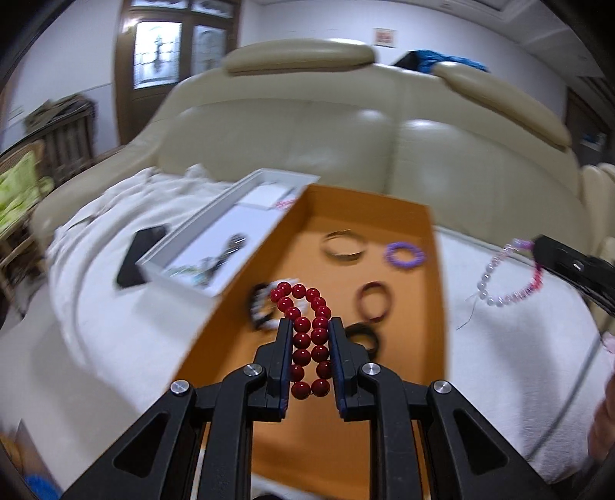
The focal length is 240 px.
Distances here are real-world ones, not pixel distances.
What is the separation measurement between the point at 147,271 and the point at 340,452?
295 mm

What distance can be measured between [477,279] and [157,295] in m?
0.472

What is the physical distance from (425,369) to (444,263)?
0.204 metres

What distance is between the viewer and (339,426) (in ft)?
0.551

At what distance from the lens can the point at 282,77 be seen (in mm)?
561

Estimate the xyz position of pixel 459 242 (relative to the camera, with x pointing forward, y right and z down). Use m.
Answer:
(0.403, 0.305, -0.045)

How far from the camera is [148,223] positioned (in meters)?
0.379

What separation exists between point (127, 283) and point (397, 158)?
57.4 cm

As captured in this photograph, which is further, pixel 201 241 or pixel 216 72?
pixel 216 72

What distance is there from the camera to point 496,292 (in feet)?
0.929

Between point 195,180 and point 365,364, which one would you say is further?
point 195,180

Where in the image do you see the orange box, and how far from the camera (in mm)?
(436,292), 227 mm

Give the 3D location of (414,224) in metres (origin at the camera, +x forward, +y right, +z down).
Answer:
(0.349, 0.171, -0.063)

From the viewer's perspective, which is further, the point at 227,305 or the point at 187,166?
the point at 187,166

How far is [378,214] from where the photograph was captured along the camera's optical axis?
0.361m

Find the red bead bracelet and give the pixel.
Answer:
[306,339]

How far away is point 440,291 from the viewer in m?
0.210

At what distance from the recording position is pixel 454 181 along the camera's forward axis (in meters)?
0.410

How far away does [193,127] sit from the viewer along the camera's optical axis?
22.59 inches
